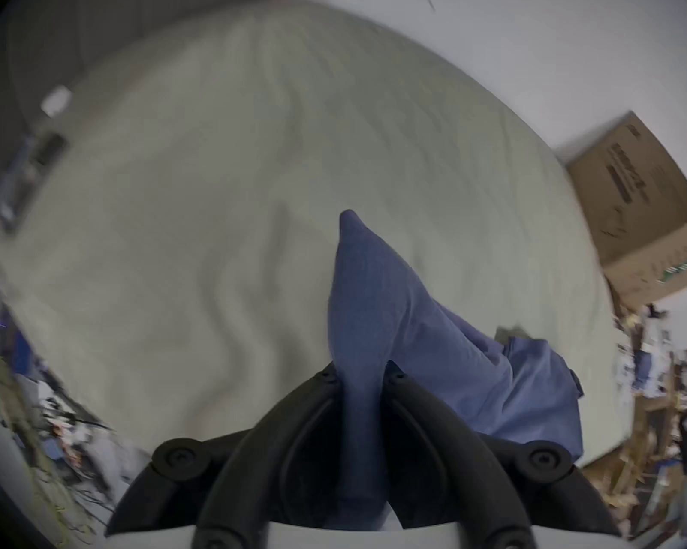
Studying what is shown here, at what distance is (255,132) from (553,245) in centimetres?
61.1

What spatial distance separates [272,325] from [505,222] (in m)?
0.383

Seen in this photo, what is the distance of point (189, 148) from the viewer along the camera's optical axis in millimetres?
191

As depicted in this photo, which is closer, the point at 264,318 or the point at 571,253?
the point at 264,318

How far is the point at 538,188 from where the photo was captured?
45.8cm

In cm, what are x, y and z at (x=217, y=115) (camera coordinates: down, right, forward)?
(-17.0, -14.3, 20.7)

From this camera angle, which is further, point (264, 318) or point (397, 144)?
point (397, 144)

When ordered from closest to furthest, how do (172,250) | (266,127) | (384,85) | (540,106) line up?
(172,250) < (266,127) < (384,85) < (540,106)

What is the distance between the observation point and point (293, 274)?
8.15 inches

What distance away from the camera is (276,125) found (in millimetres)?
230

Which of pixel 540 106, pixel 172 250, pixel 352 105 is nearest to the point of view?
pixel 172 250

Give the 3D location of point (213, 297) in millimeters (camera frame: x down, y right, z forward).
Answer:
(20, -105, 180)

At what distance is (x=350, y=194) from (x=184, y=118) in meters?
0.207

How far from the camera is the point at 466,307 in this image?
0.267 meters

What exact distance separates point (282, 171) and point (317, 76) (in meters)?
0.188

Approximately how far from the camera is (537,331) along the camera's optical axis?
1.037ft

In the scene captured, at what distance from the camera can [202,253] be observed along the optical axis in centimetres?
18.2

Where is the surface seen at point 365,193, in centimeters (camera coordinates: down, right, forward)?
(-8.7, 2.3, 25.1)

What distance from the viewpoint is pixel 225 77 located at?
0.718ft

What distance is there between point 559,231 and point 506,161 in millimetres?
247

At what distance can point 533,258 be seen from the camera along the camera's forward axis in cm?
35.6

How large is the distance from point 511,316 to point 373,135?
1.052ft
